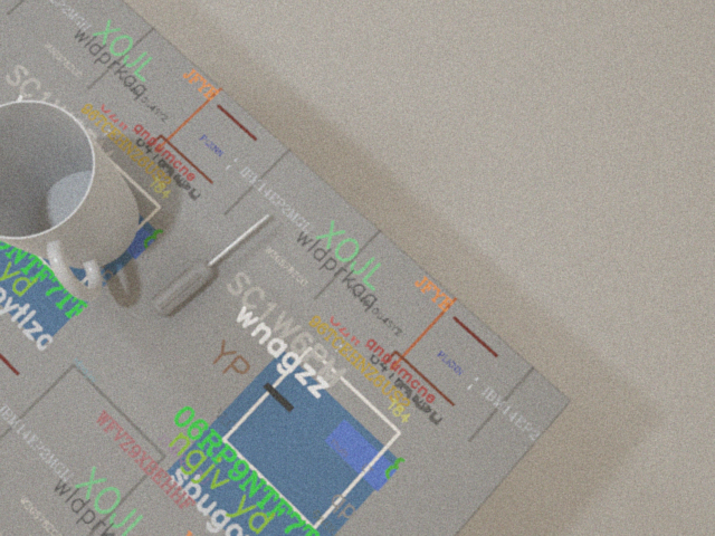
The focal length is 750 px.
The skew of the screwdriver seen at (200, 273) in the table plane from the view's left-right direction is 42 degrees.
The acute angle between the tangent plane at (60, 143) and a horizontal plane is 87 degrees.
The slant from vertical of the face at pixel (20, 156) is 3 degrees.
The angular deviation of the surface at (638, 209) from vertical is 90 degrees.
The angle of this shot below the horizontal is 78 degrees.
